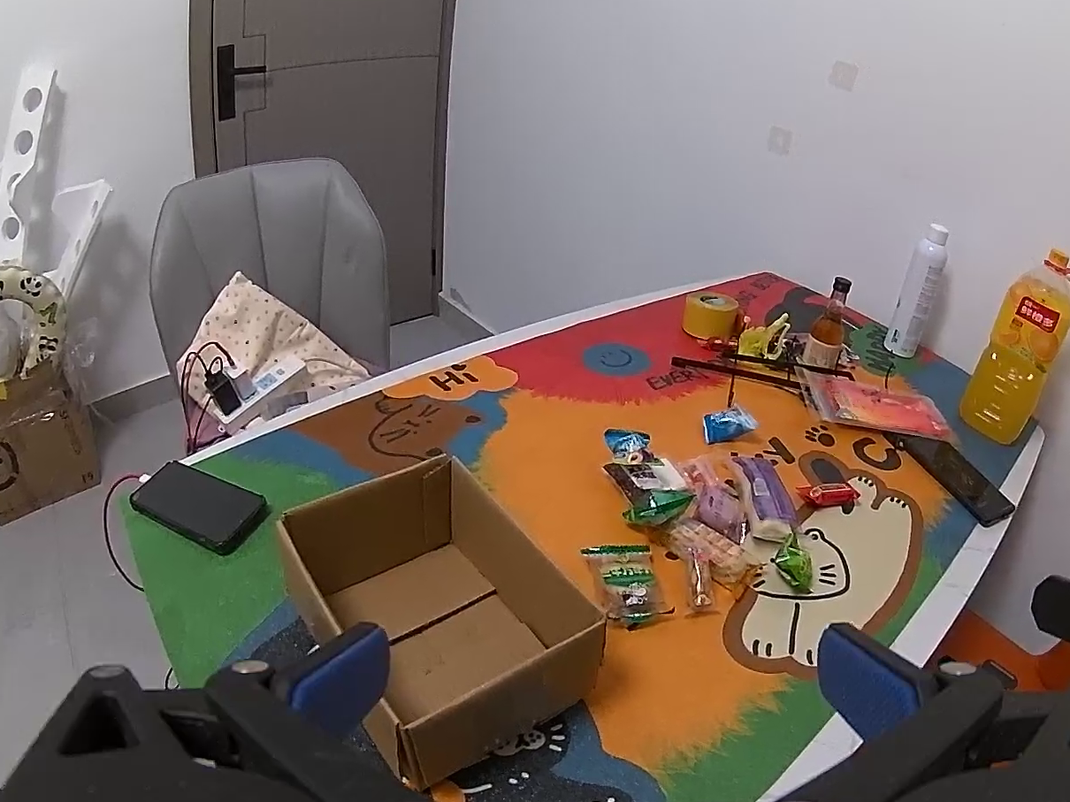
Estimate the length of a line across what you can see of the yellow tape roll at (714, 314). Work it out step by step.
Real span ≈ 8.1 cm
Edges: (682, 312), (736, 321)
Span in the image = √((736 − 682)² + (321 − 312)²) = 55 px
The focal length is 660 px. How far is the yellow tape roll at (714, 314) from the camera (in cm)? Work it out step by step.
Depth = focal length × real span ÷ span in the image = 660 × 8.1 ÷ 55 = 97.2 cm
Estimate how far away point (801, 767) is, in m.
0.454
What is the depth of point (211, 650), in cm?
46.0
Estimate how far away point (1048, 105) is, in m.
0.759
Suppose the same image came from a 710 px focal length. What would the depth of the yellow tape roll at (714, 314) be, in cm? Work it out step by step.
Depth = focal length × real span ÷ span in the image = 710 × 8.1 ÷ 55 = 104.6 cm
